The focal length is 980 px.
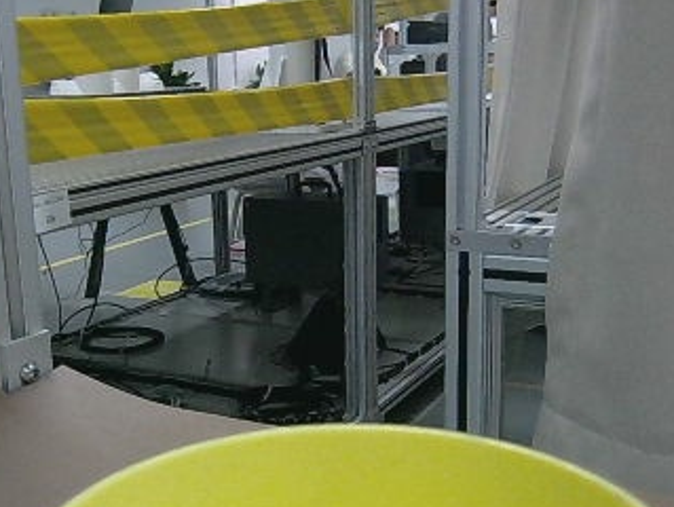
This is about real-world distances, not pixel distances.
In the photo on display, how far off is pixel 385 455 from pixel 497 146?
0.997 metres

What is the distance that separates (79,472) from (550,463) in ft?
0.812

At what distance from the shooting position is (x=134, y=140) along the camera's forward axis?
4.971 feet

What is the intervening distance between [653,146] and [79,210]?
0.816 meters

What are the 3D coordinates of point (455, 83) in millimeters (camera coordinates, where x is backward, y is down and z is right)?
(-921, -157, 109)

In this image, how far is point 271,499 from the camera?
147 mm

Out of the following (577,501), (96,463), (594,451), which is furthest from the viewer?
(594,451)

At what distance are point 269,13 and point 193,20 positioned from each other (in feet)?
0.856

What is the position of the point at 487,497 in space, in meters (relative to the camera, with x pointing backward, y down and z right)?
(-0.142, 0.036, 0.022)

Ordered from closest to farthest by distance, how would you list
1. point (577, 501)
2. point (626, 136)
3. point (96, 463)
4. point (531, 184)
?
point (577, 501) < point (96, 463) < point (626, 136) < point (531, 184)

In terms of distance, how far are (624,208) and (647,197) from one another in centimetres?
2.1

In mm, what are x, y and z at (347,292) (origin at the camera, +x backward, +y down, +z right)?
(-2324, 93, 25)

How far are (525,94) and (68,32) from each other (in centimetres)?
64.4

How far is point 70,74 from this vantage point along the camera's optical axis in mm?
1374

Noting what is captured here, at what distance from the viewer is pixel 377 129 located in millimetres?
2272

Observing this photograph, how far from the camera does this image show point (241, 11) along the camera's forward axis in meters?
1.785

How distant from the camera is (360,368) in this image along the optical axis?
235.2 cm

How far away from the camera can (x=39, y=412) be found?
392 millimetres

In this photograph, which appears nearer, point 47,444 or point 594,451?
point 47,444

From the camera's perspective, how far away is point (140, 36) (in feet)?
4.965

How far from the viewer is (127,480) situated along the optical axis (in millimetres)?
133

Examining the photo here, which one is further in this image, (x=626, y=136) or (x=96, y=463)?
(x=626, y=136)
